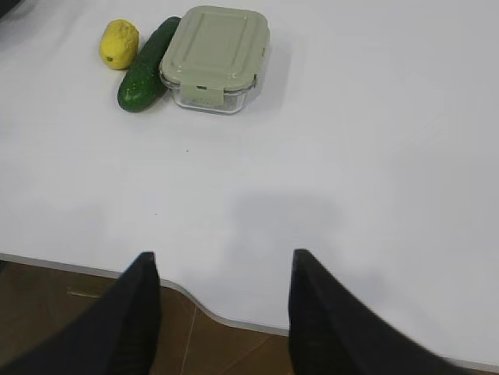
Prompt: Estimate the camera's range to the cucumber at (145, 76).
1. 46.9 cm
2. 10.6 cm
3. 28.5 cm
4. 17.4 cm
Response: 1. 46.9 cm

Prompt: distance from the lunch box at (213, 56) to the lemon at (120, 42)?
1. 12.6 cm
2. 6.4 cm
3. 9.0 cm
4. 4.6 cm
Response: 1. 12.6 cm

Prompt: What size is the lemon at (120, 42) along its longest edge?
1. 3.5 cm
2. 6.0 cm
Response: 2. 6.0 cm

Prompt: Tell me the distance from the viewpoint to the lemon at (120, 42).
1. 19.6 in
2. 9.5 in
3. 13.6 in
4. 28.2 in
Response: 1. 19.6 in

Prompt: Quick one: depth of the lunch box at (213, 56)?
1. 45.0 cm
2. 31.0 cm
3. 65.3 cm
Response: 1. 45.0 cm

